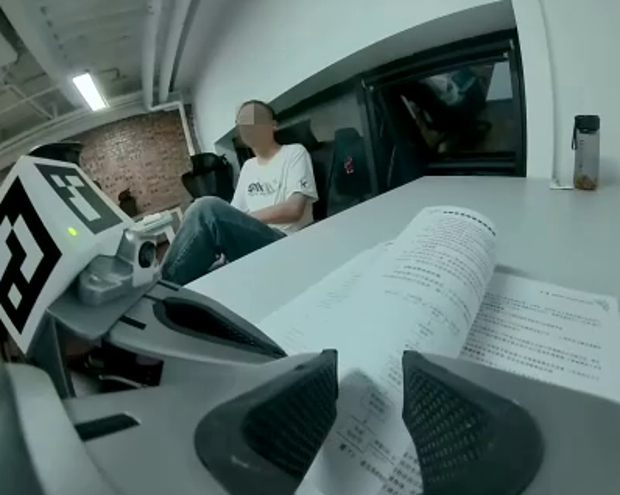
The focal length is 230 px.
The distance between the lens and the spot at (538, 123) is 450 mm.
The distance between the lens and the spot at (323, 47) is 1002 mm.
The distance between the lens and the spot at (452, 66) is 780 mm.
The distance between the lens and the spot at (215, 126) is 2784 mm.
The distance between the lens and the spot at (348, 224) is 535 mm.
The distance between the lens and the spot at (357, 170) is 1627 mm.
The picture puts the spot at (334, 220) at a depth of 599 mm.
